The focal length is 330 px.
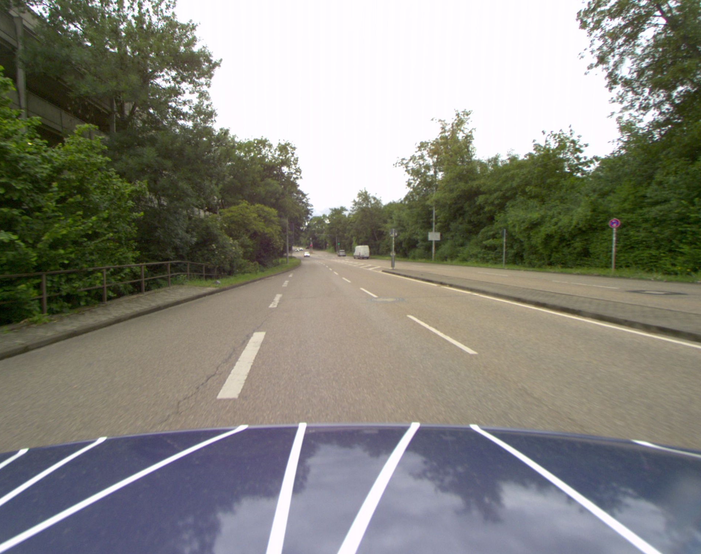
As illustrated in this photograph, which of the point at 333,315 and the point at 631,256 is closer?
the point at 333,315

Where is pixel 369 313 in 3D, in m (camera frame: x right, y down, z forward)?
(0.42, 0.93, 8.99)

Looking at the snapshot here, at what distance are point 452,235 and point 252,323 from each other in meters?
31.9

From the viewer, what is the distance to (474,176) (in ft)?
109

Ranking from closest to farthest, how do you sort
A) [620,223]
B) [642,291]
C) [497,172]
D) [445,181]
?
[642,291], [620,223], [445,181], [497,172]

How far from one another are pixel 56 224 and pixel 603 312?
13.1m

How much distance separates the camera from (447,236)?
131 feet

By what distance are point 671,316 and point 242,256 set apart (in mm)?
18434

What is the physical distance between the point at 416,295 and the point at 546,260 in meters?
15.6

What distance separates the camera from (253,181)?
30.5 meters

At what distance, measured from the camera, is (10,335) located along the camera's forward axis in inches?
216

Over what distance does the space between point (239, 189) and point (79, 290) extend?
25.1 metres

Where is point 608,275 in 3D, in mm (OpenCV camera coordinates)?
(11831, -144, 17628)

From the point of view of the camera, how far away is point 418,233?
4764 centimetres

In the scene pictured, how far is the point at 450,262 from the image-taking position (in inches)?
1377

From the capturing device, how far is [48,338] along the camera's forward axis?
18.7 feet

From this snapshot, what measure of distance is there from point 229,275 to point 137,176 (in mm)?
11083

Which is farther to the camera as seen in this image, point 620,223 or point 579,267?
point 579,267

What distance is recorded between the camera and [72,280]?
7.27m

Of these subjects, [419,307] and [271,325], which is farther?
[419,307]

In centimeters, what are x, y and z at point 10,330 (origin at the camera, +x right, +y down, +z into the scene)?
(-729, 116, 625)

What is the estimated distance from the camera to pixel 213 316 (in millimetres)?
8747

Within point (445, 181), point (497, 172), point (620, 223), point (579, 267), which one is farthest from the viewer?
point (497, 172)
